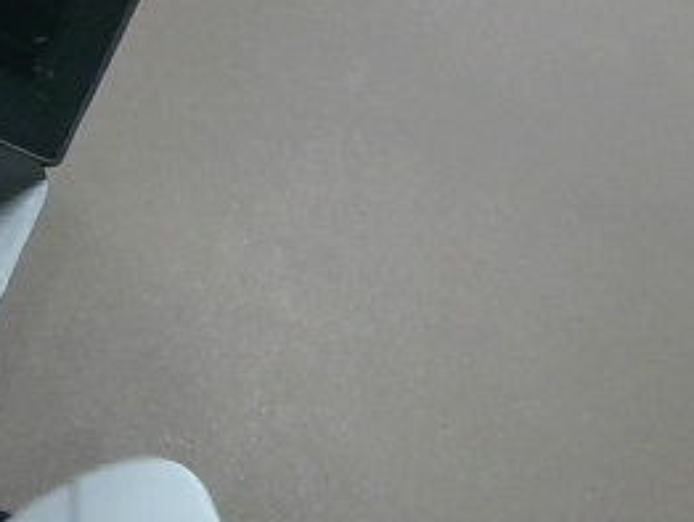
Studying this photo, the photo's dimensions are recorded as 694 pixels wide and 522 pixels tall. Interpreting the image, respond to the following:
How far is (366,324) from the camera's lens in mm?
352

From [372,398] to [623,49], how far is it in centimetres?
21.0

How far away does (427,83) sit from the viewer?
0.418 meters

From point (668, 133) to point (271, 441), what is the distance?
22.2 centimetres

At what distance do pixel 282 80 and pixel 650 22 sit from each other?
0.185 m

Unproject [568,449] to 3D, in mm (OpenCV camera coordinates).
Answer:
(64, 54, 361)

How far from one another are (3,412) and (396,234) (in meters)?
0.135

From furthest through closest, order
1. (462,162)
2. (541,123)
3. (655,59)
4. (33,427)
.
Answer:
(655,59)
(541,123)
(462,162)
(33,427)

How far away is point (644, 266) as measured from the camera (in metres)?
0.419

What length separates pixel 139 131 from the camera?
13.86 inches

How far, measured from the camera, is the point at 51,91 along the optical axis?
0.949 feet

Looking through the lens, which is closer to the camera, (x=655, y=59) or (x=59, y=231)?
(x=59, y=231)

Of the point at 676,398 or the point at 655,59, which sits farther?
the point at 655,59

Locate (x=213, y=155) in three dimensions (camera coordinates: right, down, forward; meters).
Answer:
(-0.039, -0.031, 0.360)

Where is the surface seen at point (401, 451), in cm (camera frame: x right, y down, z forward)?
(1.5, 5.1, 33.5)

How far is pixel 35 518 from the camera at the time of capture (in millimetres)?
270

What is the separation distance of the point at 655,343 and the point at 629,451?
0.045m

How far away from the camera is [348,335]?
13.67 inches

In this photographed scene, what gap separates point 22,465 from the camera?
286mm

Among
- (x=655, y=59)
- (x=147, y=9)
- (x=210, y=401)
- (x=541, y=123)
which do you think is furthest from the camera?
(x=655, y=59)

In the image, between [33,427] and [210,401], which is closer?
[33,427]

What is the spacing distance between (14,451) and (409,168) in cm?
16.2

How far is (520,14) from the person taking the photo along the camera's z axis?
46.1 centimetres
